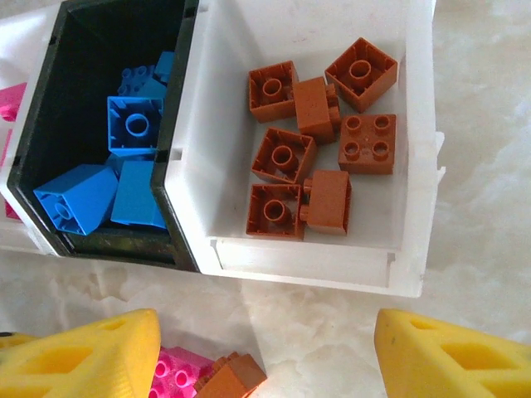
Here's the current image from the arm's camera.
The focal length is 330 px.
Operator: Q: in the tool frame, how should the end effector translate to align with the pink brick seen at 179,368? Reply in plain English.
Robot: Slide 53 mm to the left and 104 mm down.
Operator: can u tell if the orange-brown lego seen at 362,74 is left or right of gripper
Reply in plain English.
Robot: My answer: right.
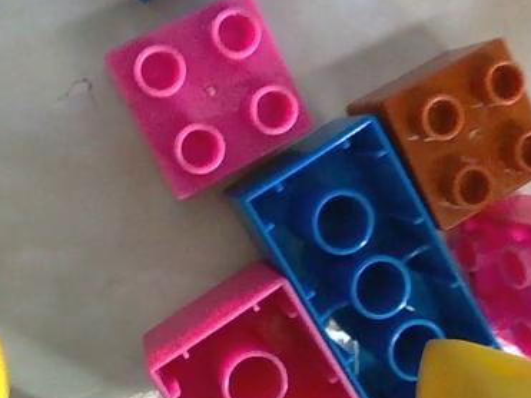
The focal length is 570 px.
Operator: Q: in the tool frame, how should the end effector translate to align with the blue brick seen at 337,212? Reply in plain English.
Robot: Slide 26 mm to the right and 10 mm up.
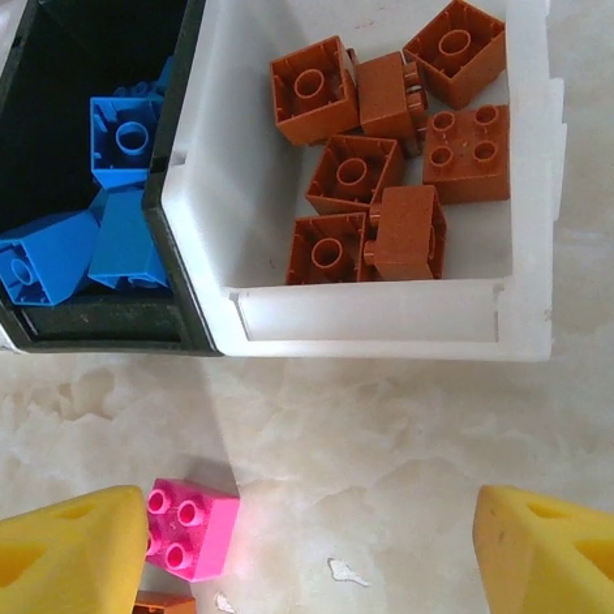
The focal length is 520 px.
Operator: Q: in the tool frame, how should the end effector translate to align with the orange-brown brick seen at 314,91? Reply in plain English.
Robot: Slide 3 mm to the right and 65 mm up.
